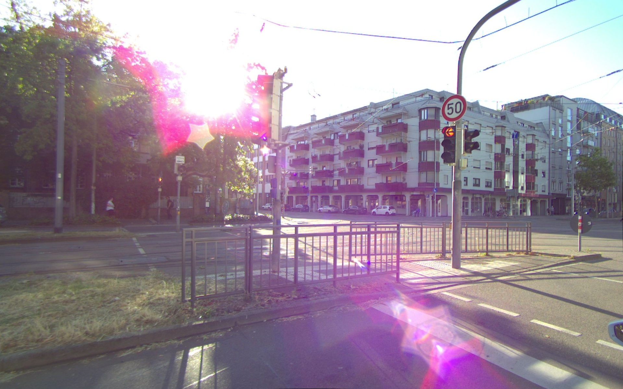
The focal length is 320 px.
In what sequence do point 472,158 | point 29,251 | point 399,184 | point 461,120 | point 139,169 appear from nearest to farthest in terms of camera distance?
point 461,120
point 29,251
point 139,169
point 399,184
point 472,158

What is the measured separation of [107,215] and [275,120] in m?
18.6

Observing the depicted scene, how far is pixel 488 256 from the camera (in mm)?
8478

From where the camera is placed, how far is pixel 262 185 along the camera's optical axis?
253ft

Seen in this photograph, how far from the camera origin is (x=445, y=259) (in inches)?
310

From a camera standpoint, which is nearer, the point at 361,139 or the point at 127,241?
the point at 127,241

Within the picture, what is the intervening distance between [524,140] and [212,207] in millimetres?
57308

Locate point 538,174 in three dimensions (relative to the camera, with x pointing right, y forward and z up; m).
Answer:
(43.56, 62.08, 4.16)

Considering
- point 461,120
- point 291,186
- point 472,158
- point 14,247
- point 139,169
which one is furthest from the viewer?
point 291,186

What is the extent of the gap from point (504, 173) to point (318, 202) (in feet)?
108

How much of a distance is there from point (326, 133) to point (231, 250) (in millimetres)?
51776

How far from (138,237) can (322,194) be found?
54.6 m

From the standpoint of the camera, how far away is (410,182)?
4594 centimetres

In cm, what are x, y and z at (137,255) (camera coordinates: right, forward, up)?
(-481, 872, -153)

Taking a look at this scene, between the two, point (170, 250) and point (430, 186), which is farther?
point (430, 186)

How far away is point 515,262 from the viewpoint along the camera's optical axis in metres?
7.52

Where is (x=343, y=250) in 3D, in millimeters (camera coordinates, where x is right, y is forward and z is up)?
(908, 9821, -1592)

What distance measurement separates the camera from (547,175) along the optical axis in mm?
64180

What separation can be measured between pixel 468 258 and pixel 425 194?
37476mm

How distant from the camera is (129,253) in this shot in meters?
8.94

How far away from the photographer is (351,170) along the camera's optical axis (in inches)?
2071

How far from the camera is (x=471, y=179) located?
50057 mm
